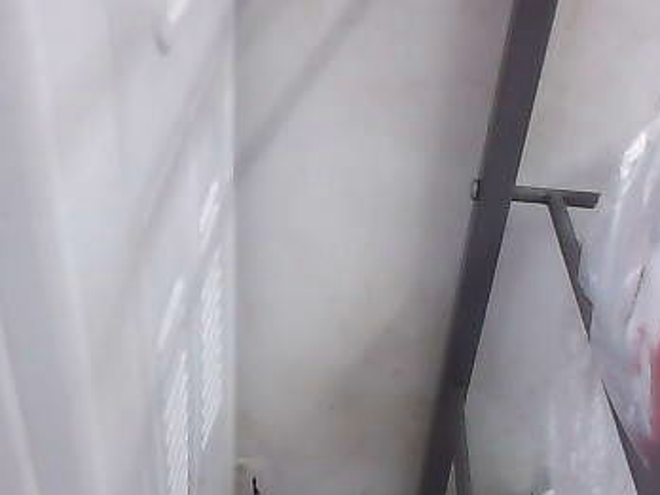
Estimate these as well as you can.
Which is the closer of the two, point column 128, row 306 or point column 365, row 160?
A) point column 128, row 306
B) point column 365, row 160
=> A) point column 128, row 306
What's the z-distance of point column 298, row 101 from the camera?
A) 26.2 cm
B) 51.0 cm
C) 99.4 cm
=> B) 51.0 cm
How much further away from here is point column 452, row 258 than point column 167, row 150?
A) 44.1 cm
B) 22.1 cm
=> B) 22.1 cm
Which of point column 566, row 255 and point column 543, row 480 is at the front, depth-wise?
A) point column 566, row 255
B) point column 543, row 480
=> A) point column 566, row 255
